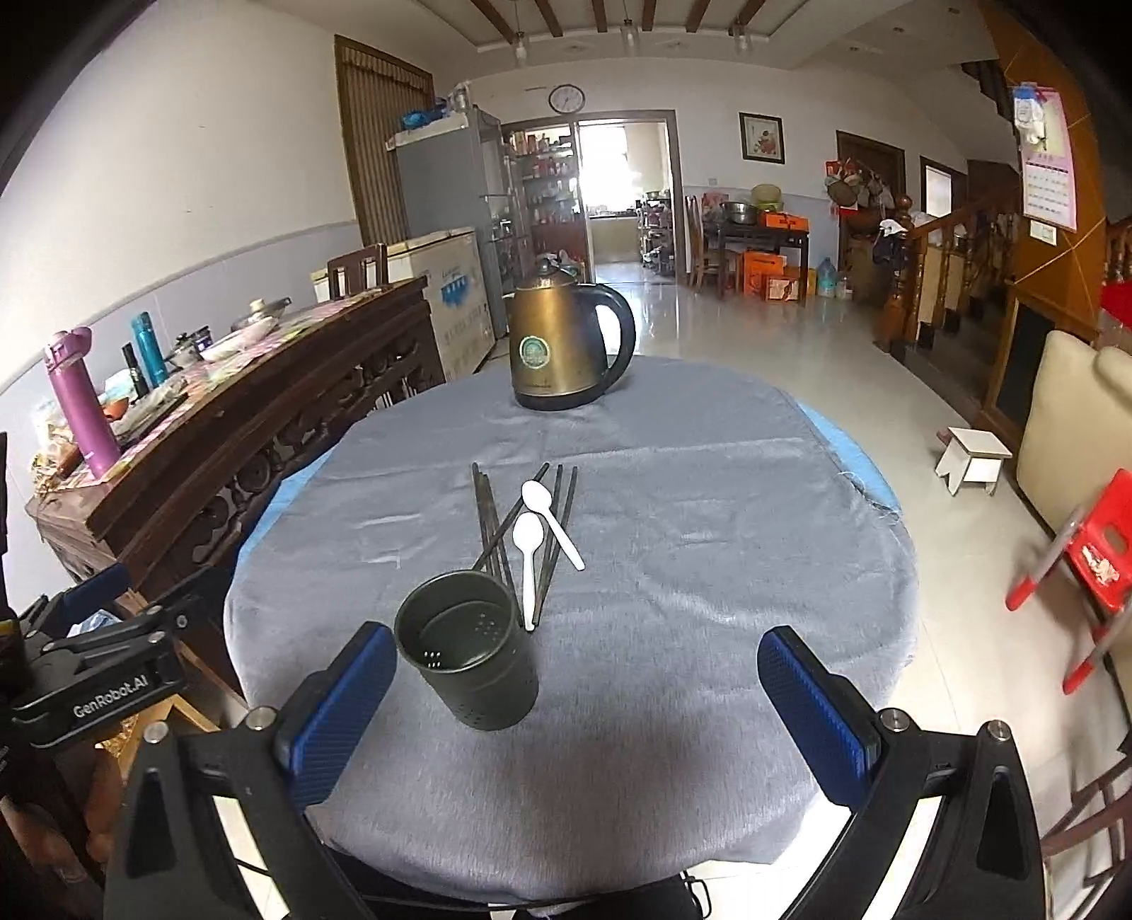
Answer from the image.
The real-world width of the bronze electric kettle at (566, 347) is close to 20 cm.
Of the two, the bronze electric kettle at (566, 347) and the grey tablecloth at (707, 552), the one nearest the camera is the grey tablecloth.
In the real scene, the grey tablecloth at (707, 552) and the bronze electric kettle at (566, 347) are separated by 38 cm, point to point.
